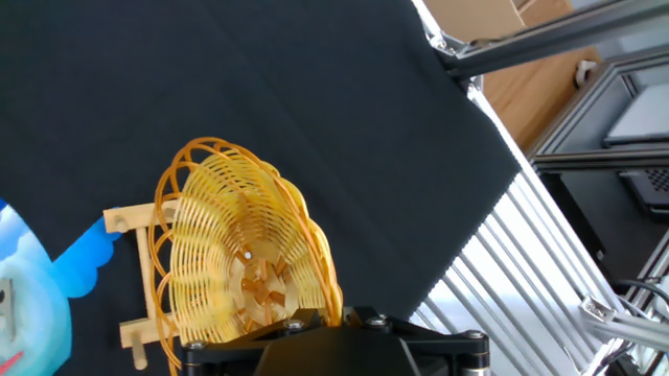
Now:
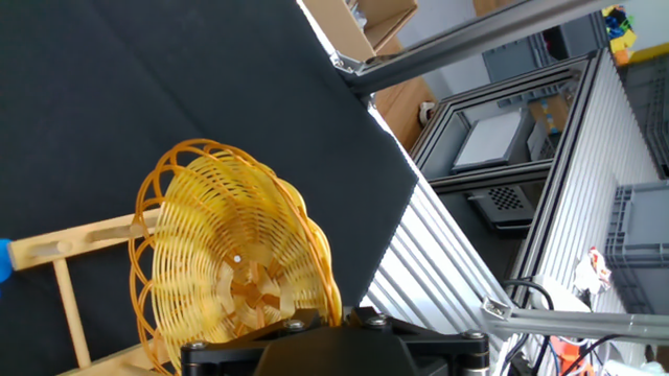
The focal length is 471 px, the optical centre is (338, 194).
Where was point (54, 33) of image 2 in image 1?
[167, 33]
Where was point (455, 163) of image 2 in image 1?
[609, 133]
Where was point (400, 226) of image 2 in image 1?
[493, 217]
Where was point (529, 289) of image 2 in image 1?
[651, 292]
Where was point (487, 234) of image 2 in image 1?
[638, 216]
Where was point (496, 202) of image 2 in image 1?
[653, 181]
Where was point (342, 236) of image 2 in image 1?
[418, 225]
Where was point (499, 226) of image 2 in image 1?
[653, 208]
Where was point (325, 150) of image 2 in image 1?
[414, 137]
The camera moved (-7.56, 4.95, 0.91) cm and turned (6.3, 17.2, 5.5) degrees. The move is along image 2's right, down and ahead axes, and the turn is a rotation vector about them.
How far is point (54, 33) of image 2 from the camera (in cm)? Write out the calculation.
Match in image 1: (167, 33)
Lens distortion: small
Corrected for the turn = (167, 33) rotated by (-6.3, -17.2, -5.5) degrees = (-25, 93)
Shift in x = -25 - 54 = -79 px
Pixels from centre = -25 - 338 = -363 px
Depth = (focal length * move right - pixels from centre * move ahead) / shift = (471 * (-7.56) - (-363) * 0.91) / (-79) = (-3560.76 - (-330.33)) / (-79) = -3230.43 / (-79) = 40.9 cm
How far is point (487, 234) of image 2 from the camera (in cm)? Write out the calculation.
Match in image 1: (638, 216)
Lens distortion: small
Corrected for the turn = (638, 216) rotated by (-6.3, -17.2, -5.5) degrees = (471, 243)
Shift in x = 471 - 487 = -16 px
Pixels from centre = 471 - 338 = 133 px
Depth = (focal length * move right - pixels from centre * move ahead) / shift = (471 * (-7.56) - 133 * 0.91) / (-16) = (-3560.76 - 121.03) / (-16) = -3681.79 / (-16) = 230.1 cm
